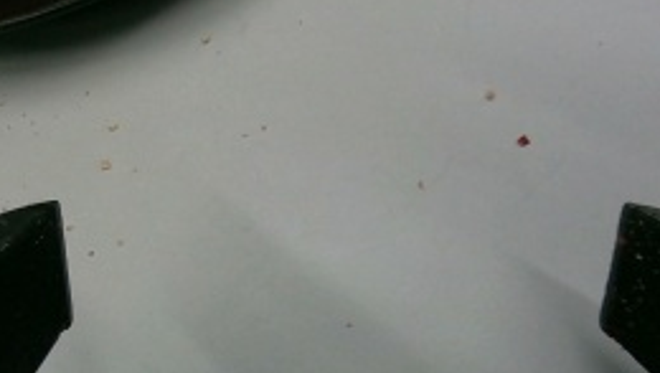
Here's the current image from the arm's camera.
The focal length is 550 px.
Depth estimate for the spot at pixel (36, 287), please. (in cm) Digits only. 7.6
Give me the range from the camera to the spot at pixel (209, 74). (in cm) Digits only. 15.9
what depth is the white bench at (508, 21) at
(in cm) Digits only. 15.4
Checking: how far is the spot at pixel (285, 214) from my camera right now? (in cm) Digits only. 13.1
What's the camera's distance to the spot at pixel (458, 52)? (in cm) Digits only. 15.1
